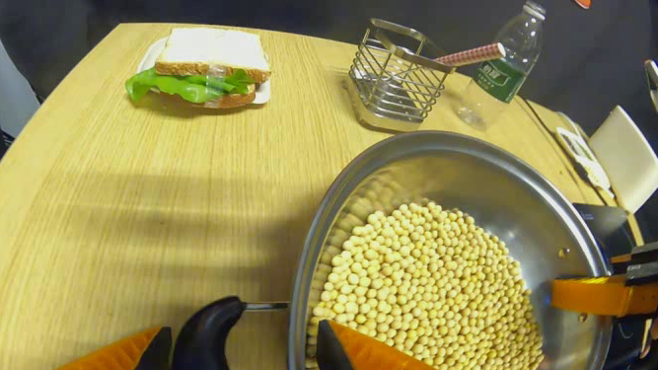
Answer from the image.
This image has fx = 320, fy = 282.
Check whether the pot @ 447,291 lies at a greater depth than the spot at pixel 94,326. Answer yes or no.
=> Yes.
